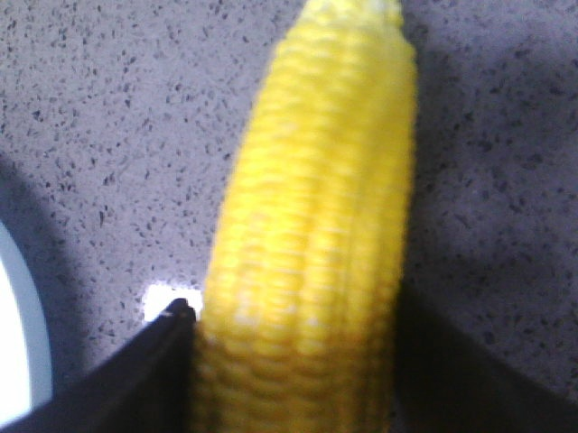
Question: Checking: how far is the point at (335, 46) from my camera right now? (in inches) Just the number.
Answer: 3.9

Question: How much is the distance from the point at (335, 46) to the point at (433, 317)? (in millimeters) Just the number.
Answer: 61

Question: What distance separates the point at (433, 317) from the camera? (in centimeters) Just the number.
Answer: 9.0

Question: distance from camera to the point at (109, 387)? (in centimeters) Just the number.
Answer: 6.9

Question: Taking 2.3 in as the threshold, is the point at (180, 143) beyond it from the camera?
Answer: Yes

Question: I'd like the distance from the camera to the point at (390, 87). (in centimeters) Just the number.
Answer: 9.9

